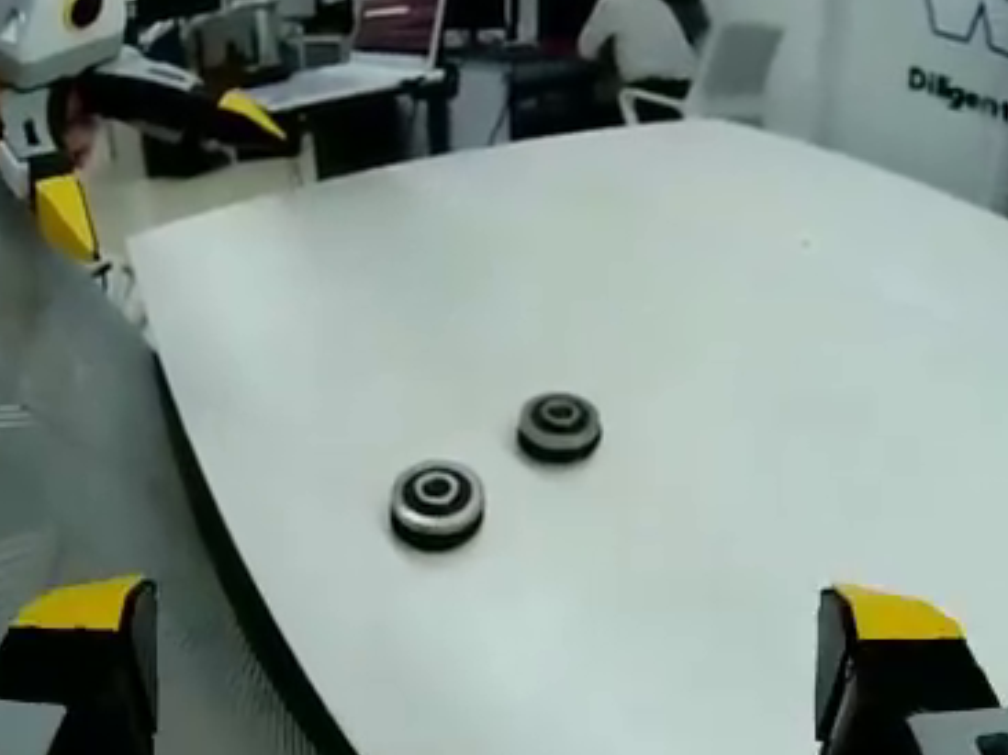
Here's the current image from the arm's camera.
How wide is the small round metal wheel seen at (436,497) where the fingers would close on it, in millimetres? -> Probably around 39 millimetres.
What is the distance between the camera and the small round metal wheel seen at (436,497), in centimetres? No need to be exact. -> 24 centimetres or so.
